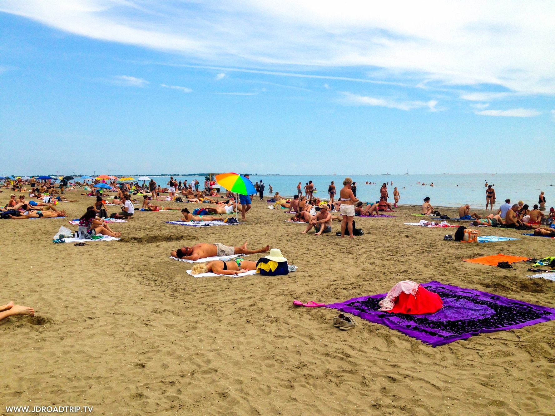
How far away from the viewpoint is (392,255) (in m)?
8.30

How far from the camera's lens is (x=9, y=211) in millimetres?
14172

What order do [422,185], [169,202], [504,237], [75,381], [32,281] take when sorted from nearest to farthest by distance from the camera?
[75,381]
[32,281]
[504,237]
[169,202]
[422,185]

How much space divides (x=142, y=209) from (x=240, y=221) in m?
6.64

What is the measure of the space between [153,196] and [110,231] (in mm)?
17874

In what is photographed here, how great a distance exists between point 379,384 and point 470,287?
3634 mm

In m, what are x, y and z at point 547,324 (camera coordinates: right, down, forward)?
(3.30, 1.42, 4.21)

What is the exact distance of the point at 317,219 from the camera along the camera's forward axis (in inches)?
467

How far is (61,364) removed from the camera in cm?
341

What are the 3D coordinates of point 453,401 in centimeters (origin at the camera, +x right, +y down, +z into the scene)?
(147, 162, 288)

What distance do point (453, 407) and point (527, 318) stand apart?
2365mm

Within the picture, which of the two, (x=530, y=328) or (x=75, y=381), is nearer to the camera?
(x=75, y=381)

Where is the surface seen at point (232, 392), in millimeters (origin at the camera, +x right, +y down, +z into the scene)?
(-398, 1635, 3045)

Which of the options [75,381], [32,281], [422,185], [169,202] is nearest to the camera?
[75,381]

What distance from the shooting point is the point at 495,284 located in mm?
5996

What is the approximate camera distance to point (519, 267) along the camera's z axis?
7086 mm

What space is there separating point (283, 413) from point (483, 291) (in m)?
4.48

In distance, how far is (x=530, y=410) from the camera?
274cm

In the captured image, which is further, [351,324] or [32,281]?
[32,281]

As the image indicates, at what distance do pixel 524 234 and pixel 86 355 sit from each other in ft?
43.0

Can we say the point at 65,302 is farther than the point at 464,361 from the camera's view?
Yes

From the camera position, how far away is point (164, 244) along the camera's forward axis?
9.48 metres

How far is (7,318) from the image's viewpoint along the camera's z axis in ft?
14.0
